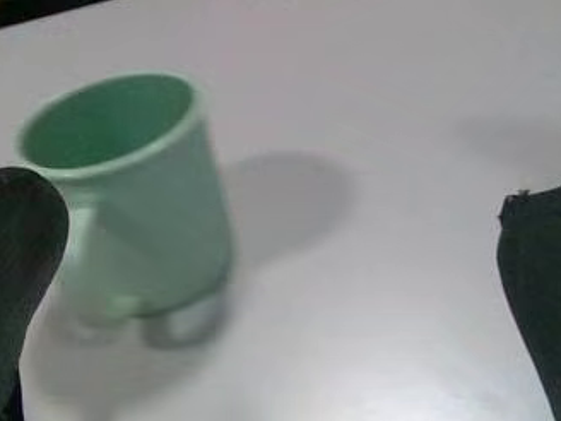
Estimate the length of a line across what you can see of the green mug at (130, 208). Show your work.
True size: about 10.7 cm
Opposite edges: (99, 83), (156, 314)
Apparent size = sqrt((156 - 99)^2 + (314 - 83)^2) = 238 px
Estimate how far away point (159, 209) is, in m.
0.274
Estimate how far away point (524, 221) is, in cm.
9.4
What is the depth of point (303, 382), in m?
0.258
